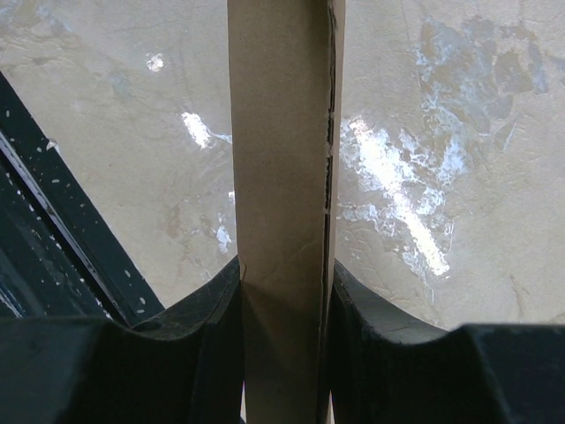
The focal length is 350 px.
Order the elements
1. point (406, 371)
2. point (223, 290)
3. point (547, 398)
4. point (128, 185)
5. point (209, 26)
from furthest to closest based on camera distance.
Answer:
point (128, 185), point (209, 26), point (223, 290), point (406, 371), point (547, 398)

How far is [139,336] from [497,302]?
0.892 feet

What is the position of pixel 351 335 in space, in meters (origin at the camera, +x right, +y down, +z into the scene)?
(0.015, 0.028, 0.081)

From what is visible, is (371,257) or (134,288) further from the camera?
(134,288)

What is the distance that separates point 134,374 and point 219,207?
0.695ft

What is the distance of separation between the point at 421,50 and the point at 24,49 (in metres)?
0.275

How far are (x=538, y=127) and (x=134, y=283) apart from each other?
1.017 feet

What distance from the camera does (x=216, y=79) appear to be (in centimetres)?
23.8

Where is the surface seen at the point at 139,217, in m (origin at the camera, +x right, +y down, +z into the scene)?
(-0.112, 0.000, 0.259)

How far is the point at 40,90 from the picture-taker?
24.8 cm

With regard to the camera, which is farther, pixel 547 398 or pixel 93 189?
pixel 93 189

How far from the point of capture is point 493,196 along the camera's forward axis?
237mm

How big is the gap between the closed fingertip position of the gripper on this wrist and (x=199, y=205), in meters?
0.125

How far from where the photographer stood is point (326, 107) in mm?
96

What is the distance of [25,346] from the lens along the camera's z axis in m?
0.032

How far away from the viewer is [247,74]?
9.5cm

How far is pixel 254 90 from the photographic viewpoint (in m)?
0.097

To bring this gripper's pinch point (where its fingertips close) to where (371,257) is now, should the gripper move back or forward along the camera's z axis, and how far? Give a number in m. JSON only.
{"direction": "forward", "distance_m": 0.102}

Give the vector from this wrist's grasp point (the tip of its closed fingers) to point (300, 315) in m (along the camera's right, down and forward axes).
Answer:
(0.005, 0.014, -0.035)

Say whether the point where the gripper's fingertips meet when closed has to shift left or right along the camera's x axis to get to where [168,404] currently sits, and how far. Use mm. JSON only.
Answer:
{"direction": "left", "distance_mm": 19}

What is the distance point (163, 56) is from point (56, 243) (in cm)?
16.4

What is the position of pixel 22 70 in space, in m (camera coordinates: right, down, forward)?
(-0.192, -0.106, 0.246)

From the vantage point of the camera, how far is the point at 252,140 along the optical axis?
101 millimetres

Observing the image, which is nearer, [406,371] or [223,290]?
[406,371]

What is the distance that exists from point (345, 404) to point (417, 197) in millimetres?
178

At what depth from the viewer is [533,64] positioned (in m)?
0.220

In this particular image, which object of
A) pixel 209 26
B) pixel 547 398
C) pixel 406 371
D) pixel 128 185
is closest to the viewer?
pixel 547 398
